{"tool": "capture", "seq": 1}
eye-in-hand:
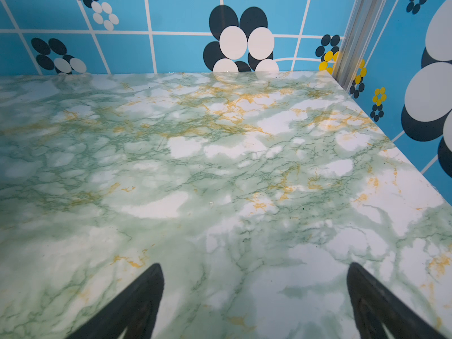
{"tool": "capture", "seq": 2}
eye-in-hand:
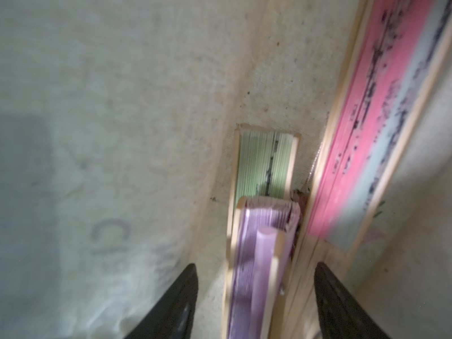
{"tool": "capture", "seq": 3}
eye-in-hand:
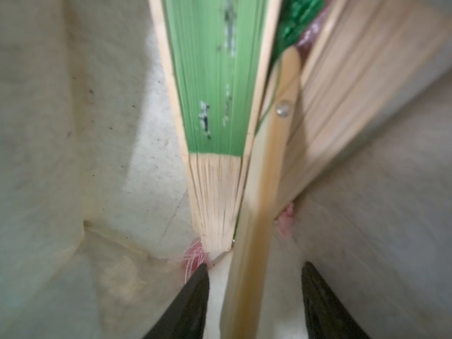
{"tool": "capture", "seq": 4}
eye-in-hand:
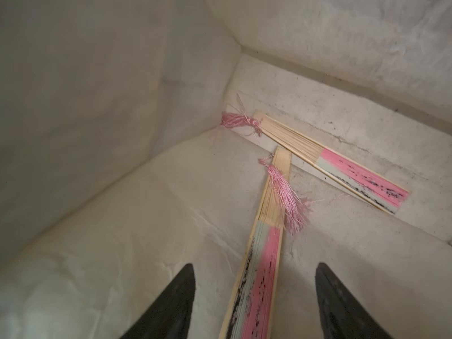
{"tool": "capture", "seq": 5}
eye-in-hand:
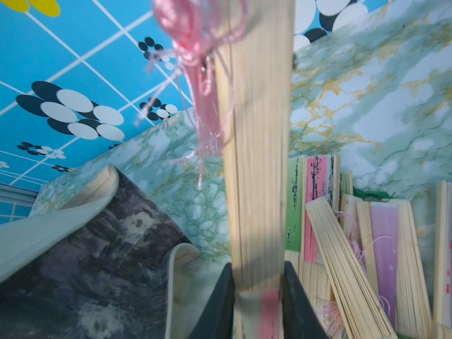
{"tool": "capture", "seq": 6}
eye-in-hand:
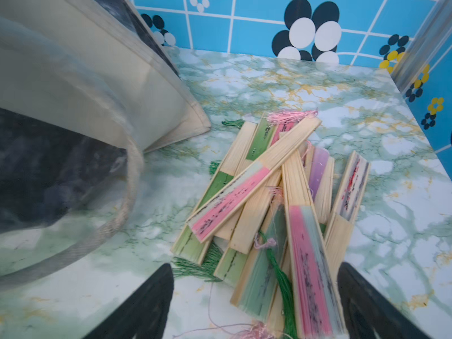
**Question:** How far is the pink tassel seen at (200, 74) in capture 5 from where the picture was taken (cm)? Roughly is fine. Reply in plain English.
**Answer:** Close to 6 cm.

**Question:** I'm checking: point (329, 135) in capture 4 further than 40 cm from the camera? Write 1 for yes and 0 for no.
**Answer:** 0

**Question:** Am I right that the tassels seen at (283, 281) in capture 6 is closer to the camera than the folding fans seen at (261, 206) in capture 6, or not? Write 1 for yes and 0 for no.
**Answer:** 1

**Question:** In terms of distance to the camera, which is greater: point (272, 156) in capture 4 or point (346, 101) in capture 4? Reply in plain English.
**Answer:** Farther: point (272, 156) in capture 4

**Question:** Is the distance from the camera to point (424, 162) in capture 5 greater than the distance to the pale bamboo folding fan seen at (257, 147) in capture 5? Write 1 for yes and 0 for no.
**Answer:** 1

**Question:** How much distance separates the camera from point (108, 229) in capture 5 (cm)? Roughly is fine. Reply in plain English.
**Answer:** The camera is 21 cm from point (108, 229) in capture 5.

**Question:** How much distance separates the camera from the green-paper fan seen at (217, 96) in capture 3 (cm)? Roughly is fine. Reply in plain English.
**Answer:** 6 cm, roughly.

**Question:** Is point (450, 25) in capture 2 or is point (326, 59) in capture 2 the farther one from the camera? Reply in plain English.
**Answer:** Point (326, 59) in capture 2 is farther.

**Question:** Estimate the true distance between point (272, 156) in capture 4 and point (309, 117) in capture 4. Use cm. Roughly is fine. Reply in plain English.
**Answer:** Approximately 7 cm.

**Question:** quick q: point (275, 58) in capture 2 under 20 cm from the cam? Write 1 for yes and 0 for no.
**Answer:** 1

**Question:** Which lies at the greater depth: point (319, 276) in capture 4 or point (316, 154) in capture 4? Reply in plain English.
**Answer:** Point (316, 154) in capture 4 is further.

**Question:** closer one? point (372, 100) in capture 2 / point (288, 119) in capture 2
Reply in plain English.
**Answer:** Point (372, 100) in capture 2, by the look of it.

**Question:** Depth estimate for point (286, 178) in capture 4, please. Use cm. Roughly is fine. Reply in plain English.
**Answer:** Looks like 23 cm.

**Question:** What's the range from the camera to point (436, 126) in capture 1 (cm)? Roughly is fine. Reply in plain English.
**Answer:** 23 cm.

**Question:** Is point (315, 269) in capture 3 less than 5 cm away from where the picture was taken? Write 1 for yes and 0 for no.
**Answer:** 0

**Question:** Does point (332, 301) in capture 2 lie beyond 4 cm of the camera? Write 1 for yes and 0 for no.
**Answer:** 1

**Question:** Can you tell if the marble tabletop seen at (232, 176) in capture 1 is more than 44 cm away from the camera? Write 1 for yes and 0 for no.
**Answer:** 0

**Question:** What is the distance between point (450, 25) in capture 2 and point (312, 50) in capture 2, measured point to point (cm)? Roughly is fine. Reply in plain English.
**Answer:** Straight line: 5 cm.

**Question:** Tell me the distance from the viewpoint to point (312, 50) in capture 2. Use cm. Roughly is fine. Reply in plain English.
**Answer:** 9 cm.

